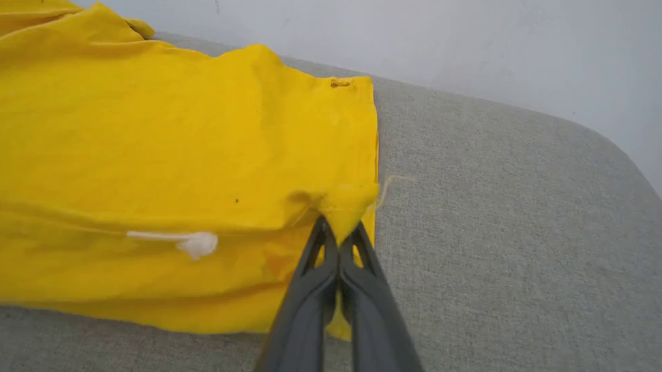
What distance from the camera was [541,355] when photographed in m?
0.173

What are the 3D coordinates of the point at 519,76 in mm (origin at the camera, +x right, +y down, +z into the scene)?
(270, -157, 472)

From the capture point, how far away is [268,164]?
231 mm

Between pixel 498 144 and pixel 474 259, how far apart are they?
0.484 feet

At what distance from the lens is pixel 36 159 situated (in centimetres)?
20.5

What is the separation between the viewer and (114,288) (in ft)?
0.511

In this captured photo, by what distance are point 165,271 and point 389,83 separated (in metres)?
0.305

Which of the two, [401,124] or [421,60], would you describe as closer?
[401,124]

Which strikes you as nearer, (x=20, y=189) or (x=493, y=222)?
(x=20, y=189)

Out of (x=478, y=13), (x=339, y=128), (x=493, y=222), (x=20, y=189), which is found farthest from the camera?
(x=478, y=13)

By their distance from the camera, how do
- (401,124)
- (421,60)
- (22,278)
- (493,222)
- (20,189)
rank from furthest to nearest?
(421,60)
(401,124)
(493,222)
(20,189)
(22,278)

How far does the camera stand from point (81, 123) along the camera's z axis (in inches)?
9.20

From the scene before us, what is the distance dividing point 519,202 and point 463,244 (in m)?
0.076

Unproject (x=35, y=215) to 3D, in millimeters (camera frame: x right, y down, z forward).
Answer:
(-148, 15, 168)

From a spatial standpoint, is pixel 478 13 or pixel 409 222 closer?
pixel 409 222

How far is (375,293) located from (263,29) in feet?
1.701

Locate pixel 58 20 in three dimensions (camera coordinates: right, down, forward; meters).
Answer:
(-0.237, -0.144, 0.286)

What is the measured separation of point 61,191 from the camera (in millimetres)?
191

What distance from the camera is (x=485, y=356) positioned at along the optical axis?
0.554 feet

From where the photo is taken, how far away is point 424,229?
218 mm

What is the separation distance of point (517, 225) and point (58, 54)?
0.395 metres

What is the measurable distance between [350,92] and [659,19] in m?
0.408

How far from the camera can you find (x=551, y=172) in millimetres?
292
